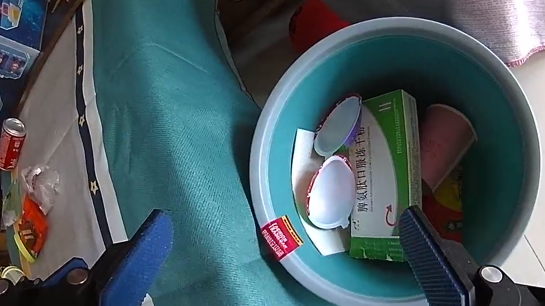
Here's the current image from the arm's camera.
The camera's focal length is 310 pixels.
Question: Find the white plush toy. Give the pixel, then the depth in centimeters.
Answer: This photo doesn't show any white plush toy.

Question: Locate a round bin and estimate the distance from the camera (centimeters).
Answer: (397, 26), 22.8 centimeters

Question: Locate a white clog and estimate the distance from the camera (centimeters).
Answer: This image doesn't seem to have a white clog in it.

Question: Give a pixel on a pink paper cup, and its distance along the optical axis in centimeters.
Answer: (444, 140), 29.3 centimeters

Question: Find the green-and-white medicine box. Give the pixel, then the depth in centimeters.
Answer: (384, 172), 27.8 centimeters

